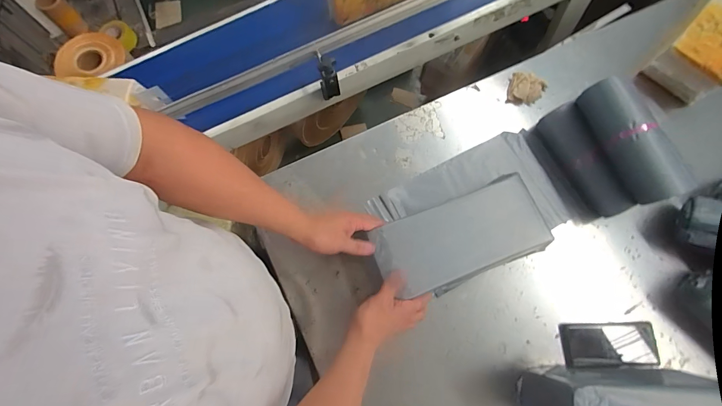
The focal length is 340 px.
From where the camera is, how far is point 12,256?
0.178 m

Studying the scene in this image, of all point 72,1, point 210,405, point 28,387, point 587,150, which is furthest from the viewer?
point 72,1

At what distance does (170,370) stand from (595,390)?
0.559 meters

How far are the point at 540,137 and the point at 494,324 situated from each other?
396 millimetres

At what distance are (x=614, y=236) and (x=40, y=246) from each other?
33.95 inches

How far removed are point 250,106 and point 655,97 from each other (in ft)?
3.344

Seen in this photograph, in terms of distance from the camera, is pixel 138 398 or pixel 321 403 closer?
pixel 138 398

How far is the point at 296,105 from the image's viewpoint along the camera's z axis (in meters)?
0.981

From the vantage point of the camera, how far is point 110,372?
0.636 ft

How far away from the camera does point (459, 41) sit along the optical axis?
1.023 m

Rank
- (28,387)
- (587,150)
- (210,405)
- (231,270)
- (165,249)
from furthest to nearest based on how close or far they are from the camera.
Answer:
(587,150), (231,270), (165,249), (210,405), (28,387)

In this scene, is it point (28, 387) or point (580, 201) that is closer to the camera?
point (28, 387)

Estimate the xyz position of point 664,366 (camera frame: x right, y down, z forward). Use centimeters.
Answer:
(55.8, 30.1, 63.5)

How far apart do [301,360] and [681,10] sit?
1150 mm

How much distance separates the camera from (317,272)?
0.657m

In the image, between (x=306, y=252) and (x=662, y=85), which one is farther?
(x=662, y=85)

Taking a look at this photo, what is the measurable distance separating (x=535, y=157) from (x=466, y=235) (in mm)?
272

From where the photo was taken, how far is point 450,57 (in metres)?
1.358

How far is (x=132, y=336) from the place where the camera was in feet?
0.715

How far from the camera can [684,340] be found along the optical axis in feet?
2.131

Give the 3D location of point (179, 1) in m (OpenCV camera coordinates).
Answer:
(-1.001, -1.116, 1.905)

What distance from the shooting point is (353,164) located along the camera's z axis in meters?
0.719

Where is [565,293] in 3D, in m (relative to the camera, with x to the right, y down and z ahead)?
(0.401, 0.177, 0.676)
